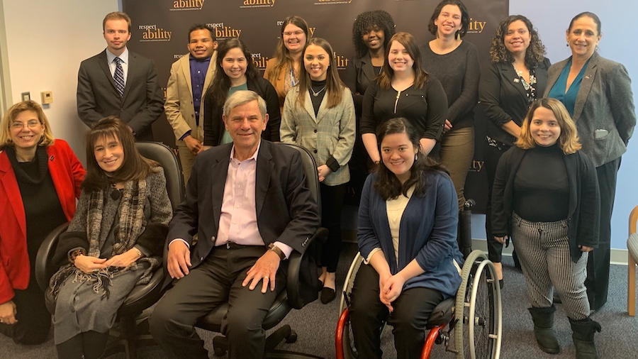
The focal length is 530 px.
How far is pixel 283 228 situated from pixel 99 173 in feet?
2.93

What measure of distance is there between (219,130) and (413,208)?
1453 mm

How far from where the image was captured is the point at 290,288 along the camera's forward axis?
207 centimetres

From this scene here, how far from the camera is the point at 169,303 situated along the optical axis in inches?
81.4

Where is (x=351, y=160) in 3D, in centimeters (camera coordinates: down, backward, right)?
(-13, -364, 22)

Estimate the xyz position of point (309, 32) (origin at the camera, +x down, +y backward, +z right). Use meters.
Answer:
(-0.93, -3.34, -0.06)

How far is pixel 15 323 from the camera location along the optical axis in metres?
2.72

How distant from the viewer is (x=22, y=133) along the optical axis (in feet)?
8.38

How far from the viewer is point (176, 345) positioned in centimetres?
206

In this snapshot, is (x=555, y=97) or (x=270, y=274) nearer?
(x=270, y=274)

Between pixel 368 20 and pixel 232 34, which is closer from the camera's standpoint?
pixel 368 20

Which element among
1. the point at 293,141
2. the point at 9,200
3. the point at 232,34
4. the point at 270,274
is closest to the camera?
the point at 270,274

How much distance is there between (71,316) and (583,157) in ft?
7.67

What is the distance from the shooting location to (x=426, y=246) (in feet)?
6.95

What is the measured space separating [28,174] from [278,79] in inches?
59.4

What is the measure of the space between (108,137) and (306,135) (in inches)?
43.4

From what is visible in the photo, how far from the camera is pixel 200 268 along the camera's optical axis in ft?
7.37

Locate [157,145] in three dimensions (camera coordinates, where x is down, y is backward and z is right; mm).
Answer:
(-168, -2570, -787)

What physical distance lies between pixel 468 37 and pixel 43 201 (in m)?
2.81

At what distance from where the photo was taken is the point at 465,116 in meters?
3.27

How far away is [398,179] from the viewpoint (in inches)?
87.0

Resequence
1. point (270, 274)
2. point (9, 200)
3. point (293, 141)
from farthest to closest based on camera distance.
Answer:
point (293, 141)
point (9, 200)
point (270, 274)

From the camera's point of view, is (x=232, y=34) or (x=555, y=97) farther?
(x=232, y=34)
